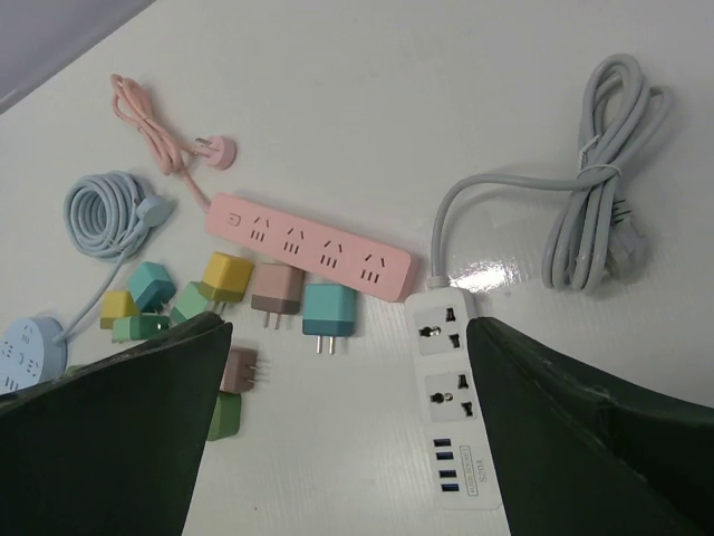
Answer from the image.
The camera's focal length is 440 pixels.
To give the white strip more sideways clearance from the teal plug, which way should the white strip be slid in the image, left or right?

right

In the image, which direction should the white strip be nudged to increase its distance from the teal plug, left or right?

right

